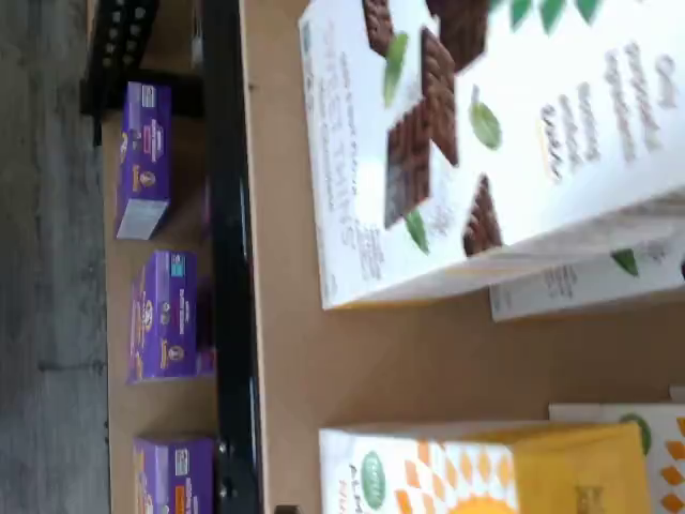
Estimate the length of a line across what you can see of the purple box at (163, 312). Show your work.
Actual size ≈ 14.0 cm
Edge pixels: (162, 377), (165, 249)
Apparent size = sqrt((165 - 162)^2 + (377 - 249)^2) = 128 px
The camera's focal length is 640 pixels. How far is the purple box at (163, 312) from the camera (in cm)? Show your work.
Distance from the camera = focal length * actual size / apparent size = 640 * 14.0 / 128 = 70.0 cm
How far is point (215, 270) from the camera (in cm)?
33.6
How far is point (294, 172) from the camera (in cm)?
30.2
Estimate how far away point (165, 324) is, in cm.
70.6
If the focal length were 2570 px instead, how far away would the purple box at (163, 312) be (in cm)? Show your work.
Distance from the camera = focal length * actual size / apparent size = 2570 * 14.0 / 128 = 281.1 cm
